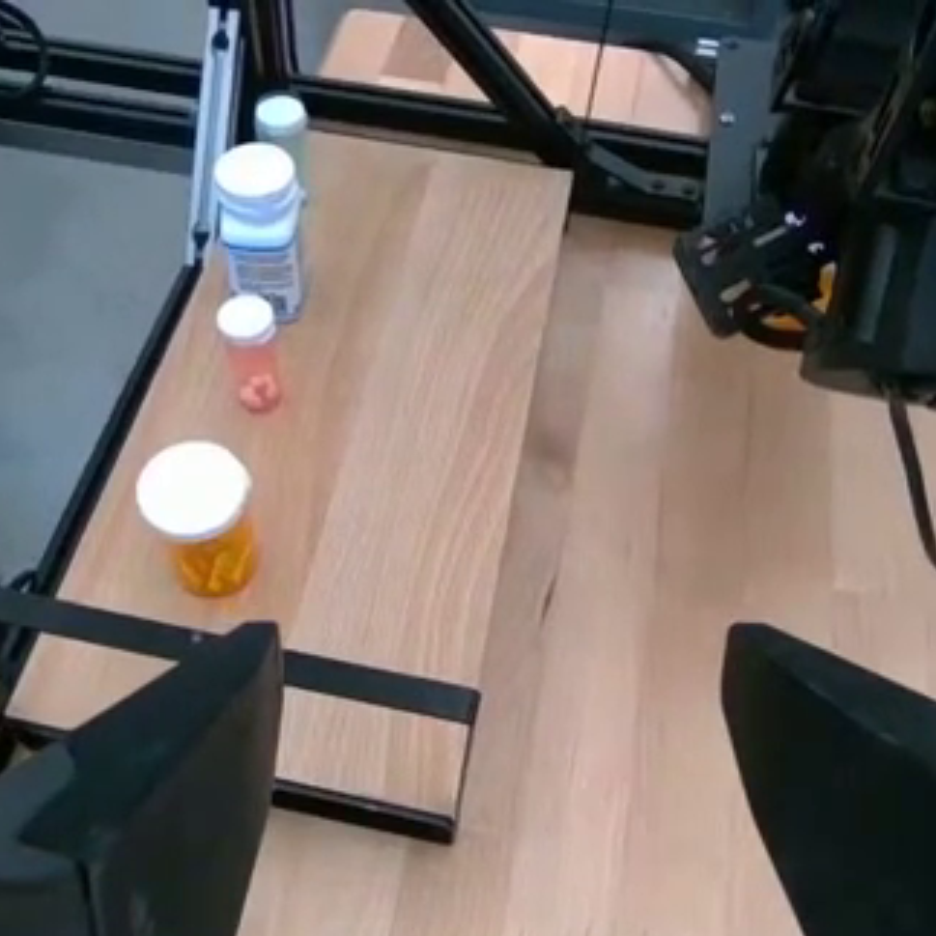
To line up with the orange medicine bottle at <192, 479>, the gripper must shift left.
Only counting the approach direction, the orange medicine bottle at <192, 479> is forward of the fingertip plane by 26.6 cm.
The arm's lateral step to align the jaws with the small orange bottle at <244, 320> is 9.1 cm to the left.
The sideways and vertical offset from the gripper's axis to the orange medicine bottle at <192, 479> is 10.2 cm to the left and 6.8 cm down.
